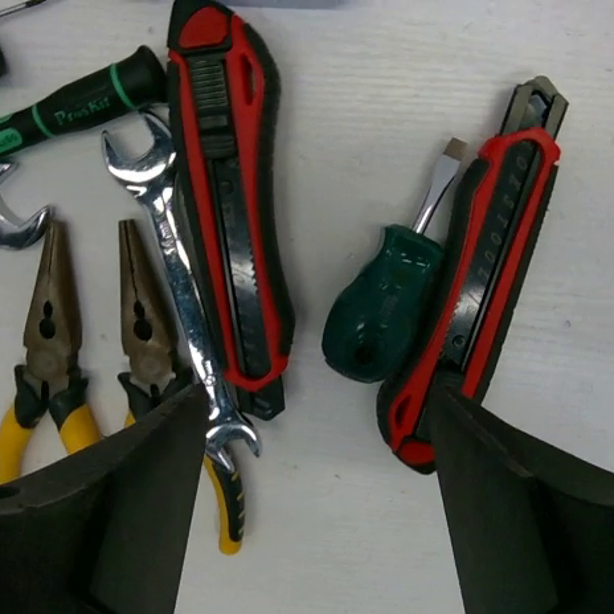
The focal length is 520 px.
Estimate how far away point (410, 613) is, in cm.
26.5
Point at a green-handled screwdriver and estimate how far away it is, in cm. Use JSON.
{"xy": [121, 89], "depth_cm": 18.3}
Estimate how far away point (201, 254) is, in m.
0.201
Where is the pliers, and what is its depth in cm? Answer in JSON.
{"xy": [155, 376], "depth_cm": 22.0}
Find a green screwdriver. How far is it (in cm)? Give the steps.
Location: (373, 318)
Edge pixels: (346, 376), (463, 143)
Apparent span = √((463 − 346)² + (376 − 143)²) = 261 px
Physical span ≈ 9.8 cm
Distance = focal length × physical span ÷ apparent span = 520 × 9.8 ÷ 261 = 19.5 cm
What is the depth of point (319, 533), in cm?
25.3
